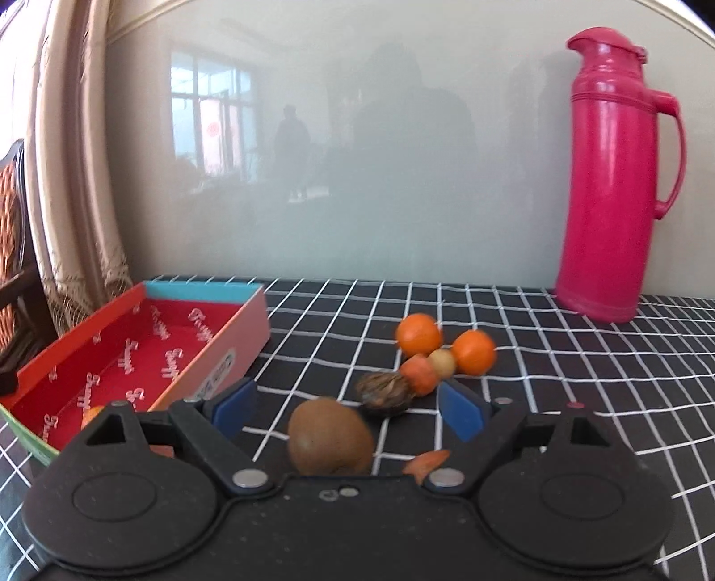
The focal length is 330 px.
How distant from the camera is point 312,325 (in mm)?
367

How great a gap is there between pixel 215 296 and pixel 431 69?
0.410 m

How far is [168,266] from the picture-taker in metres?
0.594

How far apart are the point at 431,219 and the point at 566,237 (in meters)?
0.198

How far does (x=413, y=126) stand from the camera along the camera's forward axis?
411 millimetres

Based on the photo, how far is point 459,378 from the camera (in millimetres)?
270

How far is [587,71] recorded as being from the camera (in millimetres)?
251

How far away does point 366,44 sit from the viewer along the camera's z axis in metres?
0.369

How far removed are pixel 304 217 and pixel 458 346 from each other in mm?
327

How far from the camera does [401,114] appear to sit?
15.99 inches

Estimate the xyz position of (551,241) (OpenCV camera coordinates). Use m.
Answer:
(0.302, -0.095, 0.427)

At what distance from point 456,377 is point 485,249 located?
0.260 m

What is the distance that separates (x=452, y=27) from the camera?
0.331m

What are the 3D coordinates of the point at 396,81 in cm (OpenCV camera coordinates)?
(6.5, -31.2, 38.6)

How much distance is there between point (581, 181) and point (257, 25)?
52.8cm

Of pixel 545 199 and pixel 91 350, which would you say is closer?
pixel 91 350

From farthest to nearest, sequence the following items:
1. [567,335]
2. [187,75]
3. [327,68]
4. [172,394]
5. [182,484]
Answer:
[187,75]
[327,68]
[567,335]
[172,394]
[182,484]

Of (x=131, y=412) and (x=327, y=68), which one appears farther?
(x=327, y=68)

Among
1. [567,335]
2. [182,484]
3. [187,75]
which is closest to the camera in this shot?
[182,484]

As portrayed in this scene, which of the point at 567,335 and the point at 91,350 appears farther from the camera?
the point at 567,335

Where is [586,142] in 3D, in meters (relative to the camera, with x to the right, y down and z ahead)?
(0.288, -0.197, 0.294)

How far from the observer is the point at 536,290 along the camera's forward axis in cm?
42.8

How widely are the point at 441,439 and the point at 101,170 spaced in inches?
26.70
